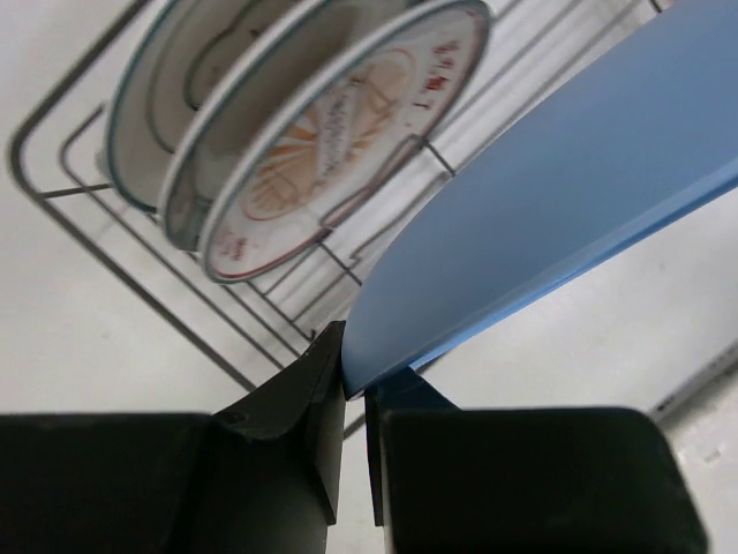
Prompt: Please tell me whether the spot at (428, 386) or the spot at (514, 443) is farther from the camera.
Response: the spot at (428, 386)

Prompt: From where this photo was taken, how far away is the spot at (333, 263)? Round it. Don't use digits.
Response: fifteen inches

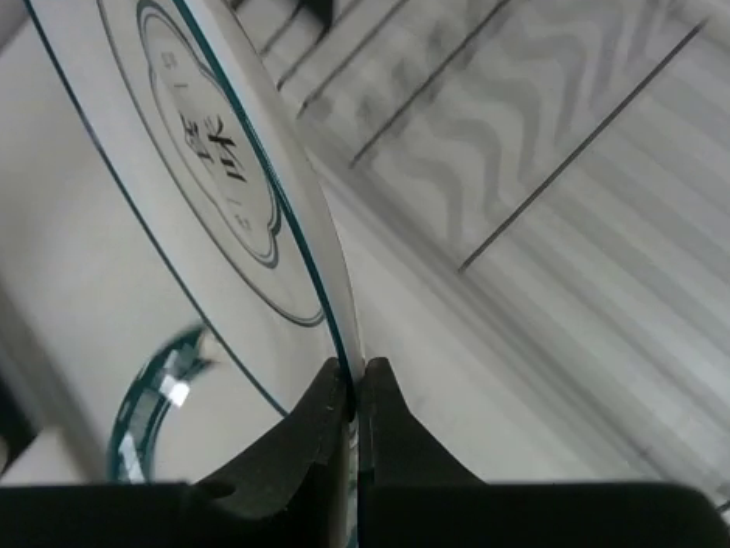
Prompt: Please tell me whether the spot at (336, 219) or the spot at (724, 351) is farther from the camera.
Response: the spot at (336, 219)

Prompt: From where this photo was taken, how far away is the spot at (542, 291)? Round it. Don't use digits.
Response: fifteen inches

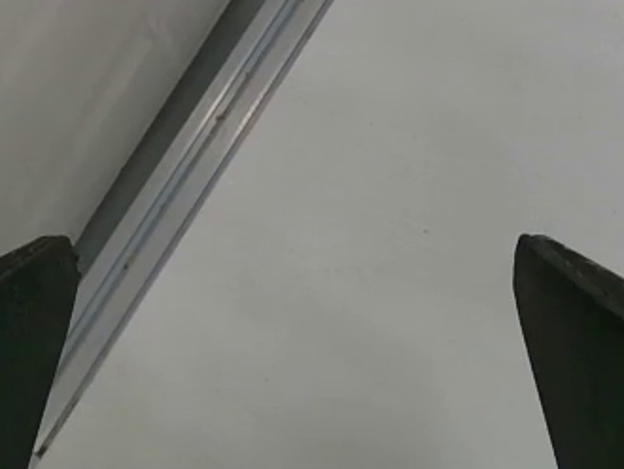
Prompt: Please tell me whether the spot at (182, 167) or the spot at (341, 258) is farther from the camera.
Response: the spot at (182, 167)

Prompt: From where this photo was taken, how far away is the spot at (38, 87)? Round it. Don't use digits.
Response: thirteen inches

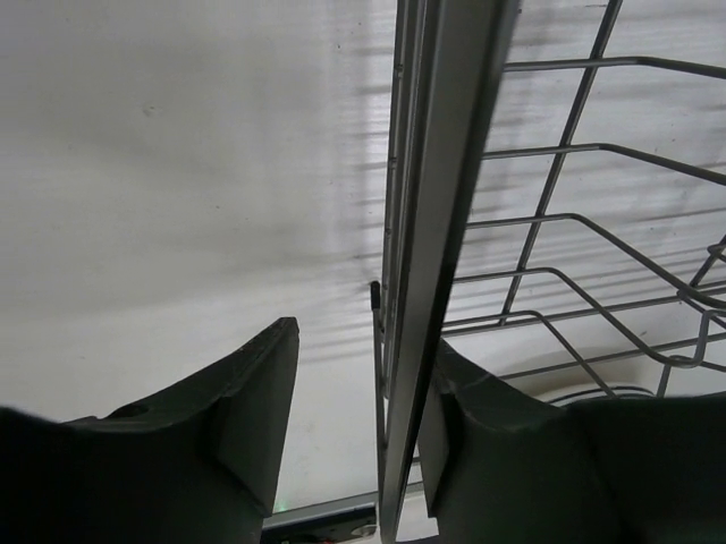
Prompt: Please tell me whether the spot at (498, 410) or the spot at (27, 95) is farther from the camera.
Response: the spot at (27, 95)

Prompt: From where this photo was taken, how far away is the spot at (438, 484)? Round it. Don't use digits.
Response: four inches

